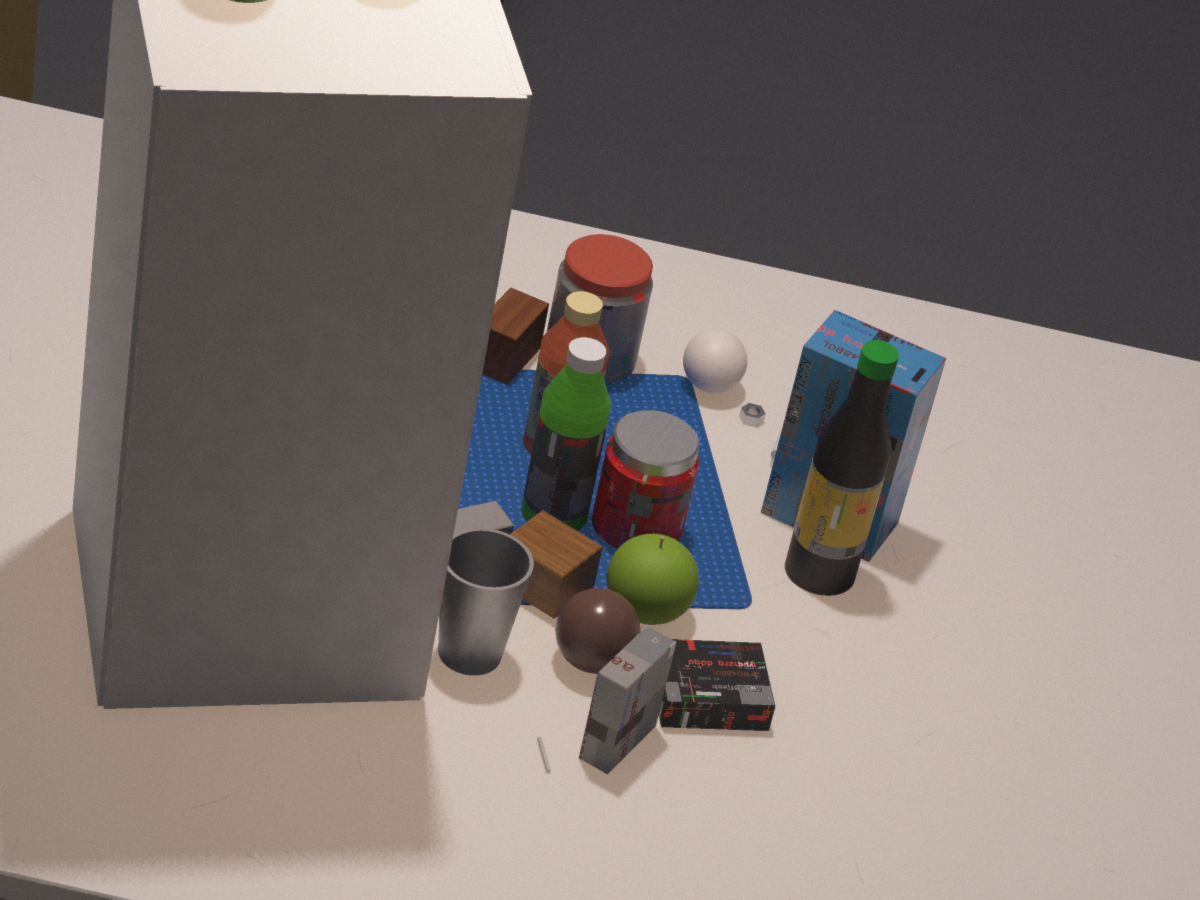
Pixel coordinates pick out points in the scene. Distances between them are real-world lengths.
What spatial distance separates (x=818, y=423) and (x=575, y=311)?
21.9 centimetres

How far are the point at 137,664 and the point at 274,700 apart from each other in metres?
0.114

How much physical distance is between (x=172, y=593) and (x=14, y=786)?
0.588 ft

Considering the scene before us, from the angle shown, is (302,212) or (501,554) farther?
(501,554)

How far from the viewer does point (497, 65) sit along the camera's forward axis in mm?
2114

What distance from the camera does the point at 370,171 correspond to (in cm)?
210.1

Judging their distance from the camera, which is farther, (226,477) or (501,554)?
(501,554)

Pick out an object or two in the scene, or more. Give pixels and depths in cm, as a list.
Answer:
- ball (595, 628): 244.4 cm
- cup (481, 598): 240.0 cm

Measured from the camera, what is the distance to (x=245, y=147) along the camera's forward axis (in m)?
2.068

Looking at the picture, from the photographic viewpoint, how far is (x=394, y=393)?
2227 mm

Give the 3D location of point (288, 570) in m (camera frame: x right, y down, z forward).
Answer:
(-0.227, 0.088, 2.314)

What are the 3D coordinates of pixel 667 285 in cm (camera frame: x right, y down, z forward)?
(6.2, -15.1, 291.3)

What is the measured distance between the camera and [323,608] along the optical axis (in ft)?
7.695

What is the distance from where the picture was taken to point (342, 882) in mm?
2272

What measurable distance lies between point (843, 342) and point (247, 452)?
571mm

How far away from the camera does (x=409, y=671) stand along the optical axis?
240.6 centimetres

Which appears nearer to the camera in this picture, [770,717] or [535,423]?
[770,717]

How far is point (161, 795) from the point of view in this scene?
230.9 centimetres
